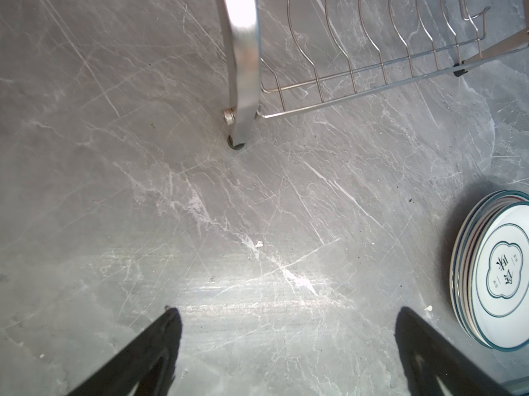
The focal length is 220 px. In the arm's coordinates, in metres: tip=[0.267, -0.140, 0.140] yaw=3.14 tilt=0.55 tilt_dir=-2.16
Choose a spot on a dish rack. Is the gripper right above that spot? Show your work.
Dish rack: at (413, 65)
Where the gripper would land: (245, 249)
Offset right in the image ≈ 0.208 m
Offset up in the image ≈ 0.197 m
Image right, in the arm's axes = (cos(yaw), sin(yaw)) = (cos(3.14), sin(3.14)) = (-1.000, 0.002)
Image up, in the arm's axes = (-sin(yaw), cos(yaw)) = (-0.002, -1.000)
Move = offset right × image right + offset up × image up = 0.208 × (-1.000, 0.002) + 0.197 × (-0.002, -1.000) = (-0.208, -0.197) m
Goal = tip + move = (0.267, -0.140) + (-0.208, -0.197) = (0.059, -0.337) m
Length of the move = √((-0.208)² + (-0.197)²) = 0.286 m
Lined up (within 0.02 m)? 0.286 ≥ 0.02, so no
